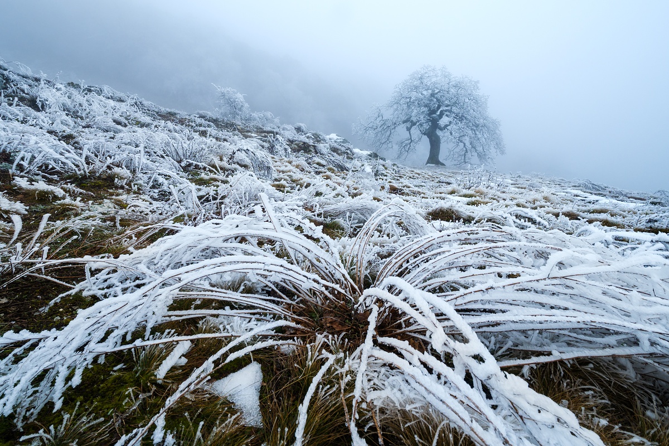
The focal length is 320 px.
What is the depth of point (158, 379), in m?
0.843
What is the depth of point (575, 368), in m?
0.916
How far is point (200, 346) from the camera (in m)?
0.933
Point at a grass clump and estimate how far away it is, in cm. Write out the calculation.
Location: (447, 215)
Endpoints: (426, 213), (473, 218)
Size in the image = √((473 − 426)² + (218 − 213)²) = 47 px
True size ≈ 40.0 cm
Depth = focal length × true size / size in the image = 320 × 40.0 / 47 = 272.3 cm
